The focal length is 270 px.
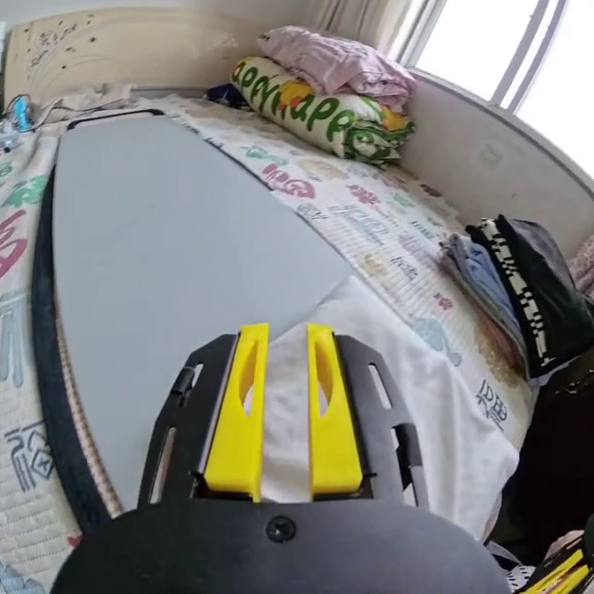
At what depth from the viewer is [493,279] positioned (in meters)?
0.804

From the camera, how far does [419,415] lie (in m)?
0.442

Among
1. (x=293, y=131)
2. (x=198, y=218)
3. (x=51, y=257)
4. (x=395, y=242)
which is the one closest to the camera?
(x=51, y=257)

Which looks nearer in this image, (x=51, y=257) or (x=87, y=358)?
(x=87, y=358)

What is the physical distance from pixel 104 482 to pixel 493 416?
850 mm

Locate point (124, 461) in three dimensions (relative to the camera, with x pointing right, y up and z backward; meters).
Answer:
(-0.226, -0.211, -0.261)

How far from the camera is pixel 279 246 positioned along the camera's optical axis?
2.199 ft

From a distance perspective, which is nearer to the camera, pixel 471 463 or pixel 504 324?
pixel 471 463

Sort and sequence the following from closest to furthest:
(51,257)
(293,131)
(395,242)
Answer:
(51,257)
(395,242)
(293,131)

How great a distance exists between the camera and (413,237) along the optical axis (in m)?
1.080

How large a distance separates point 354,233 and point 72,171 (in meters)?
1.037

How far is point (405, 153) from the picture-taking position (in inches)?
78.06

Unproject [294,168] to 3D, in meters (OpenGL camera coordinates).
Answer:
(-0.010, 0.616, -1.204)

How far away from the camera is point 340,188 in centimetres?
119.4

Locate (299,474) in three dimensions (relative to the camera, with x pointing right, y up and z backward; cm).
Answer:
(0.6, -22.9, -29.9)

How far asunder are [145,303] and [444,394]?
24.60 inches

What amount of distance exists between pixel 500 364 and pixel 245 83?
250.4cm

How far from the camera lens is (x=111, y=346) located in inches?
14.47

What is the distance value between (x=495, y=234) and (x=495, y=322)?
0.319 meters

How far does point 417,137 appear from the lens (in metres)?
1.841

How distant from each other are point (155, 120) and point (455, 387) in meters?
1.828

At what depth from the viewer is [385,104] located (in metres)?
1.613

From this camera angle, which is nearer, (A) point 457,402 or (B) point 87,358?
(B) point 87,358
